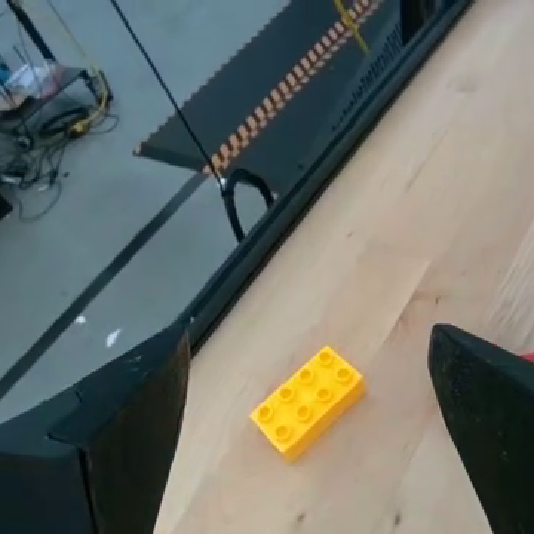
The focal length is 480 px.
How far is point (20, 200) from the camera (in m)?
2.148
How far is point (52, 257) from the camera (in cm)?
183.6
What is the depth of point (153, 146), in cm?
214.3
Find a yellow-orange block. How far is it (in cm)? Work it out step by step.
Pixel: (307, 402)
Edge pixels: (268, 440), (348, 364)
Span in pixels = √((348 − 268)² + (440 − 364)²) = 110 px
Actual span ≈ 6.3 cm
Distance from the camera = focal length × actual span ÷ span in pixels = 480 × 6.3 ÷ 110 = 27.5 cm
